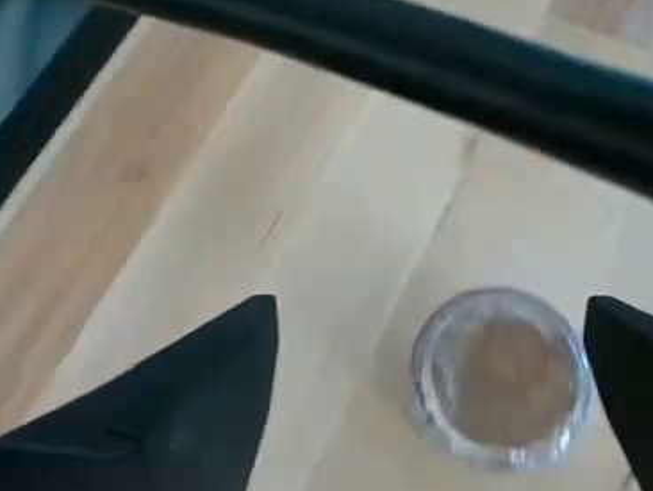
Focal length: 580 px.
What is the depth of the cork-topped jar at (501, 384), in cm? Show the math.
Actual size ≈ 5.4 cm
Opposite edges: (501, 288), (501, 468)
Size in the image = 468 − 288 = 180 px
Distance from the camera = focal length × actual size / size in the image = 580 × 5.4 / 180 = 17.4 cm
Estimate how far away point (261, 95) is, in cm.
21.6
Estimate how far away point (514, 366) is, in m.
0.178
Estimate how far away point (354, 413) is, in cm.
17.7
